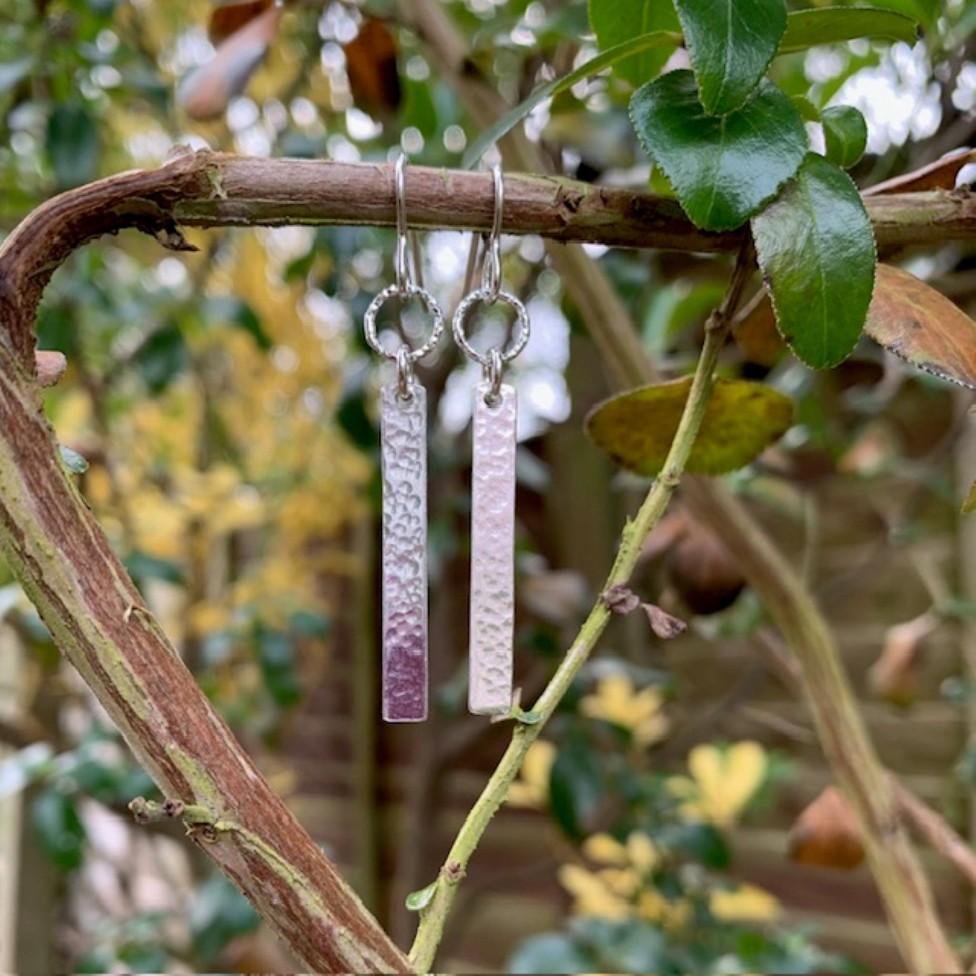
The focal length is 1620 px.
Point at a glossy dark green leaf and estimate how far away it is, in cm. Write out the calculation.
Pixel: (562, 87)
Edges: (461, 161), (679, 34)
Span in the image = sqrt((679 - 461)^2 + (161 - 34)^2) = 252 px
Actual span: about 2.4 cm
Distance = focal length * actual span / span in the image = 1620 * 2.4 / 252 = 15.4 cm
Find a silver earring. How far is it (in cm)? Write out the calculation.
Pixel: (402, 497)
Edges: (402, 153), (406, 719)
Span in the image = sqrt((406 - 402)^2 + (719 - 153)^2) = 566 px
Actual span: about 5.1 cm
Distance = focal length * actual span / span in the image = 1620 * 5.1 / 566 = 14.6 cm
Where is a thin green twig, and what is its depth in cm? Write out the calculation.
Pixel: (586, 635)
Edges: (415, 967), (752, 255)
Span in the image = sqrt((752 - 415)^2 + (967 - 255)^2) = 788 px
Actual span: about 6.7 cm
Distance = focal length * actual span / span in the image = 1620 * 6.7 / 788 = 13.8 cm
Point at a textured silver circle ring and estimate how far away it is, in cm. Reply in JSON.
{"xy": [404, 296], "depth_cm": 15.1}
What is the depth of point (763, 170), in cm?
14.1
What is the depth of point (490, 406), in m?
0.15
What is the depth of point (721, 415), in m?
0.17
